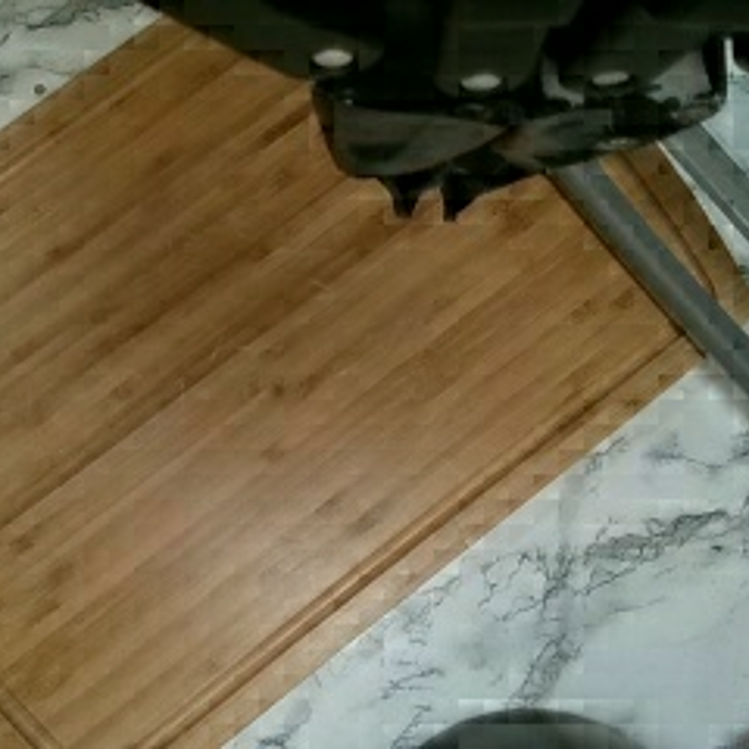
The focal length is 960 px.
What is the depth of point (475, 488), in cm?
44.2
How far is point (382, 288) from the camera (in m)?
0.46
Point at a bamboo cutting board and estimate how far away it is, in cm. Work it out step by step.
Position in the image: (210, 407)
Endpoints: (4, 133), (382, 605)
Apparent size = sqrt((382 - 4)^2 + (605 - 133)^2) = 605 px
Physical size: about 28.9 cm
Distance = focal length * physical size / apparent size = 960 * 28.9 / 605 = 45.9 cm
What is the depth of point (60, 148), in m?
0.47
